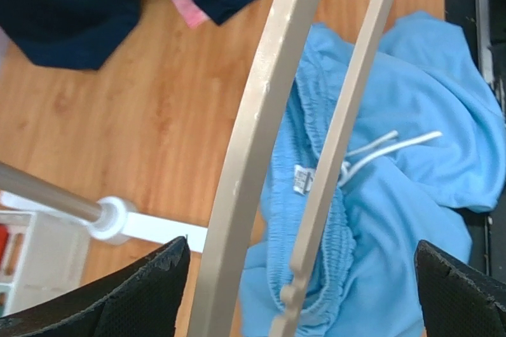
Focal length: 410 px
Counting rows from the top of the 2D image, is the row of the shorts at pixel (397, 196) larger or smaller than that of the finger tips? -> smaller
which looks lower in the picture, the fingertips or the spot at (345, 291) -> the spot at (345, 291)
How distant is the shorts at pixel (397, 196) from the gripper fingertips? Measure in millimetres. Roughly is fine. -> 267 millimetres
